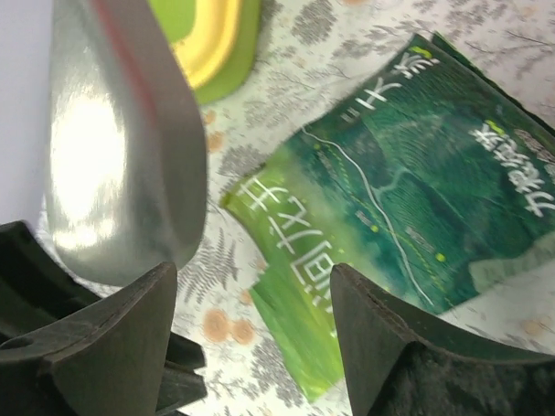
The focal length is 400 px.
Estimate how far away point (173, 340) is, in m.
0.20
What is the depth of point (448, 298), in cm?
28.9
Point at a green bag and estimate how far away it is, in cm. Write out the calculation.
Location: (427, 189)
Edge pixels: (259, 279), (536, 117)
Size in pixels = √((536 − 259)² + (279 − 117)²) = 321 px
Physical size ≈ 26.1 cm
Distance = focal length × physical size / size in pixels = 400 × 26.1 / 321 = 32.5 cm
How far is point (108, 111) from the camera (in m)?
0.14
